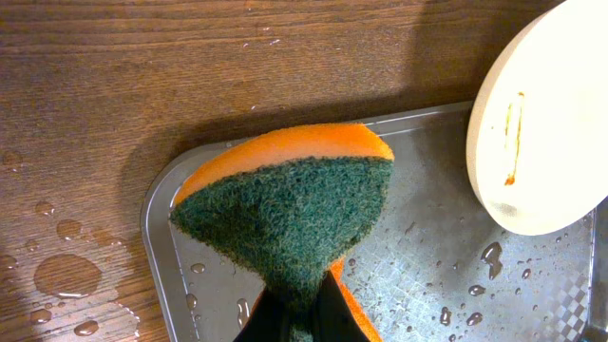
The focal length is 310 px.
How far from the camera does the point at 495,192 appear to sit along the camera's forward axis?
0.260 metres

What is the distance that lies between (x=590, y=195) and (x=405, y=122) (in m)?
0.204

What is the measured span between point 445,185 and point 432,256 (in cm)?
6.2

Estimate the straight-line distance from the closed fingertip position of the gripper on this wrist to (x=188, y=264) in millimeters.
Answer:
136

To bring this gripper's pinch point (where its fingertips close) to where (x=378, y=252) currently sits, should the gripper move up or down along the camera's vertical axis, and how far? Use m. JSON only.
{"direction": "down", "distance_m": 0.031}

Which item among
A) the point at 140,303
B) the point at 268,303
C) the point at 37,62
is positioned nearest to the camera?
the point at 268,303

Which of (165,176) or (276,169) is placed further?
(165,176)

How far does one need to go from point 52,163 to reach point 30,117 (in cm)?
2.7

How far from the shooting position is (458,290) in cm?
27.7

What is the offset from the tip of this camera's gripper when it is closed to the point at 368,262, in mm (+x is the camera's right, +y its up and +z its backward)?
(51, -39, -150)

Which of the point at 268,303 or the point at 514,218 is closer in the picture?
the point at 268,303

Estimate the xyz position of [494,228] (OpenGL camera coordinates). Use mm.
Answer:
(172, -52, -279)

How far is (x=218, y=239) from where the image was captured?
77mm

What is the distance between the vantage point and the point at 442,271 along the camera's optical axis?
26.9 centimetres

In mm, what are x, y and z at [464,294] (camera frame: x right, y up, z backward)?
(145, -113, -281)

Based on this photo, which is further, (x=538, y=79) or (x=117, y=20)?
(x=538, y=79)

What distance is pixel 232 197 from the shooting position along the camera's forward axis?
0.072 m

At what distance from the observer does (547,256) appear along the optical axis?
0.305m

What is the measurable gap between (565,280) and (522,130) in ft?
0.603

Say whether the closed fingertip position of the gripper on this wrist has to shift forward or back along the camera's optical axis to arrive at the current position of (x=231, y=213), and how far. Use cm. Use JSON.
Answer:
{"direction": "back", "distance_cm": 2.2}

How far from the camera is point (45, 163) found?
0.576 ft

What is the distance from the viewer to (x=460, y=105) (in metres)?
0.238

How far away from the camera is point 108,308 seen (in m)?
0.197

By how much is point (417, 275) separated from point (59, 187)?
26.5cm

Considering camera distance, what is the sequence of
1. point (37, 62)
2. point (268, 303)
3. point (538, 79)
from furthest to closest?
point (538, 79) → point (37, 62) → point (268, 303)

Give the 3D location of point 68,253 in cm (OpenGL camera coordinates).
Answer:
(-14.4, -5.0, -18.6)

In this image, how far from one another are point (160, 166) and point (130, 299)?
0.090m
